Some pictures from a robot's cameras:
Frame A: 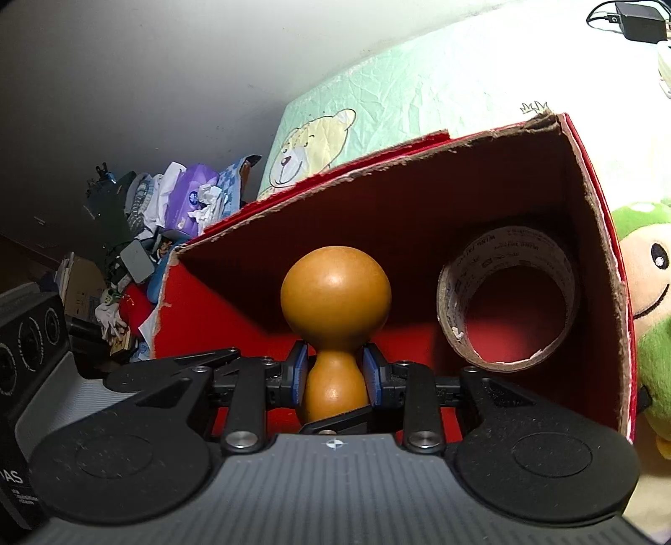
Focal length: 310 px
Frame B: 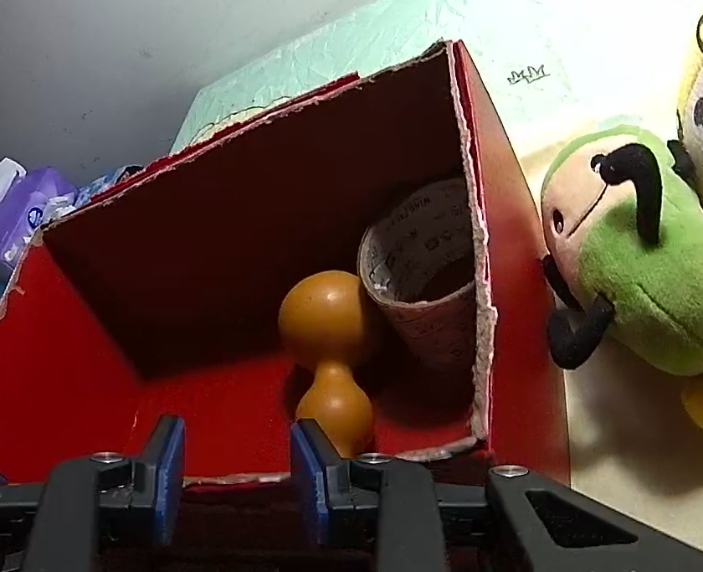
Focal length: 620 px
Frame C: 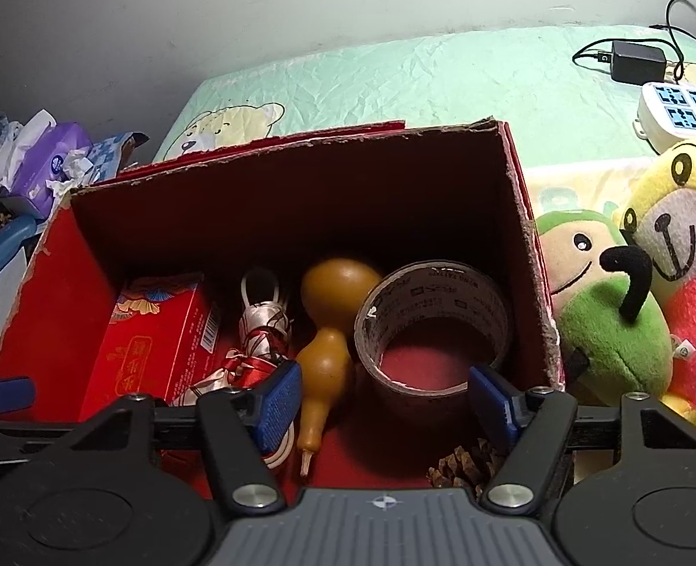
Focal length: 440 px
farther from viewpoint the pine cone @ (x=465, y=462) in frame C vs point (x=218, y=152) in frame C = Point (x=218, y=152) in frame C.
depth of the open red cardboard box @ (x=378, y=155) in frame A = 5in.
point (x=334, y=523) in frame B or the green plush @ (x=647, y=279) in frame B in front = Point (x=334, y=523) in frame B.
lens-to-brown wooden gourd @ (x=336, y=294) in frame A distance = 5in.
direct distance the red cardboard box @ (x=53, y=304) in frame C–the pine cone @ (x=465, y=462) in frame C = 11in.
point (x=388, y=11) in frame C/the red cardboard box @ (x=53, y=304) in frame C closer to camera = The red cardboard box @ (x=53, y=304) in frame C.
